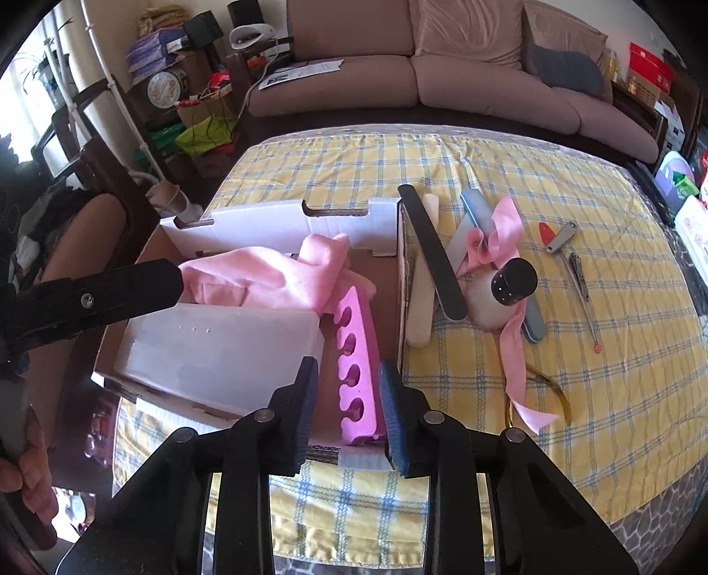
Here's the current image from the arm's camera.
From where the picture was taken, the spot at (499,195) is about 278 millimeters away.
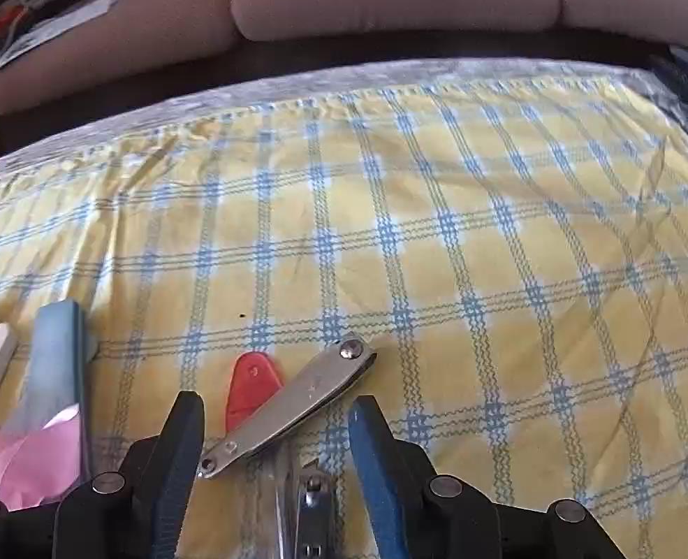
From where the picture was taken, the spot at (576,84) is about 283 millimeters away.
